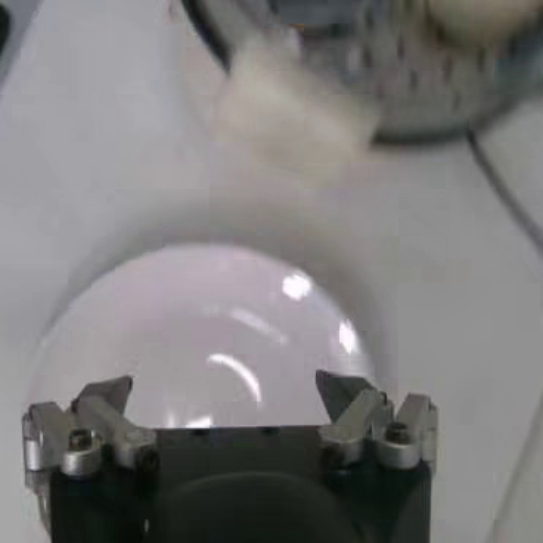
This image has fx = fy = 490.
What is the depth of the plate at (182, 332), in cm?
42.9
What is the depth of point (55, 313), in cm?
43.7
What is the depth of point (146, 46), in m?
0.446
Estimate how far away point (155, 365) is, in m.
0.441
